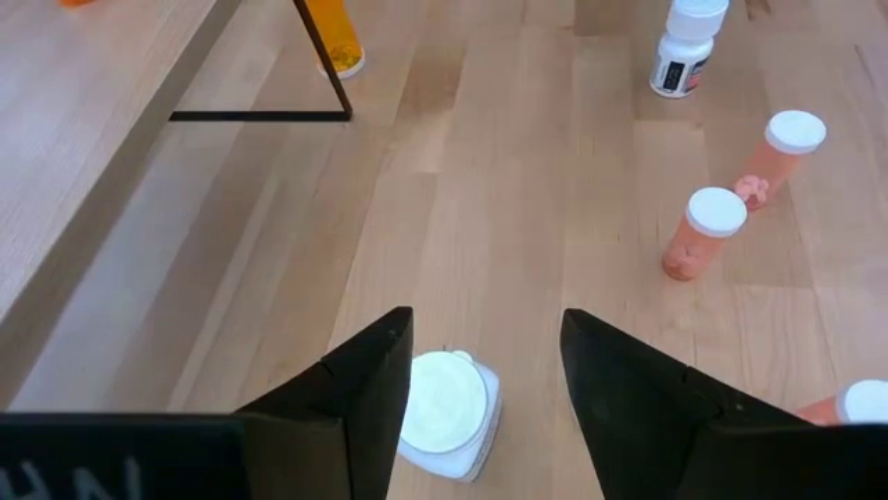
Lateral shift needed to align the end effector with the white bottle located at (691, 56) (cm)?
Answer: 17.0 centimetres right
Report the distance the orange bottle located at (713, 220) lies ahead of the fingertips along the gripper's heading. In cm, please.
Answer: around 12.3 centimetres
The white bottle located at (691, 56) - up or down from the gripper axis in the wrist image?
Answer: up
Compute the depth of the white bottle located at (691, 56) in camera coordinates. In cm, please.
Answer: around 33.1 centimetres
What's the left-right separation from the fingertips to the orange bottle located at (713, 220) (cm)?
Answer: 12.4 centimetres right
